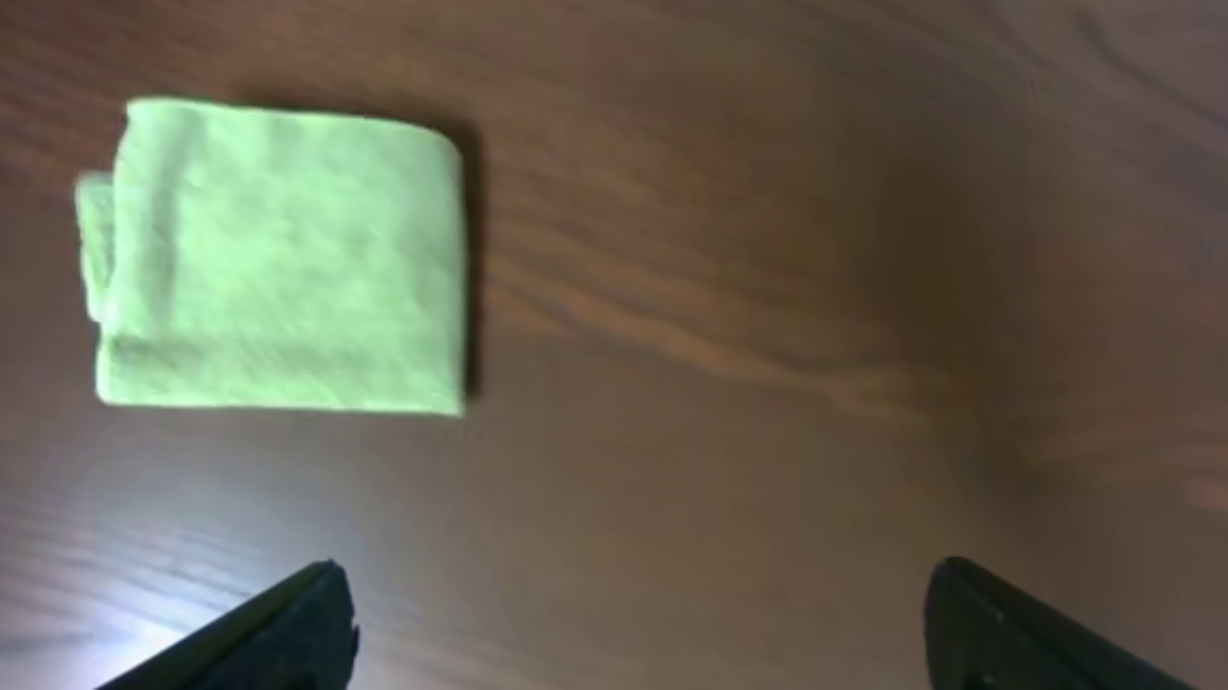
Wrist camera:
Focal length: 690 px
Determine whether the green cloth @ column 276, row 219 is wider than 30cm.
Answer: no
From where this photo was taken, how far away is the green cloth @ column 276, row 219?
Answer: It's roughly 282mm from the lens.
